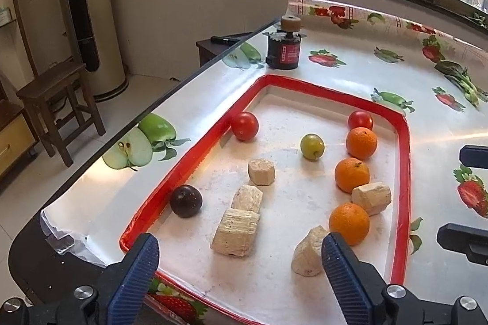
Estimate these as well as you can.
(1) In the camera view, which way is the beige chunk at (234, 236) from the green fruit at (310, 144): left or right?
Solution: left
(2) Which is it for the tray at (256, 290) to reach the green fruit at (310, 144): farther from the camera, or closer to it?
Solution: farther
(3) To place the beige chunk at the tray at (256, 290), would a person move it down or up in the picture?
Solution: down
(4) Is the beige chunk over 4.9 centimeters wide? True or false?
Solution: false
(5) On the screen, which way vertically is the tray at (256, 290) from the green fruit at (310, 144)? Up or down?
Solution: down
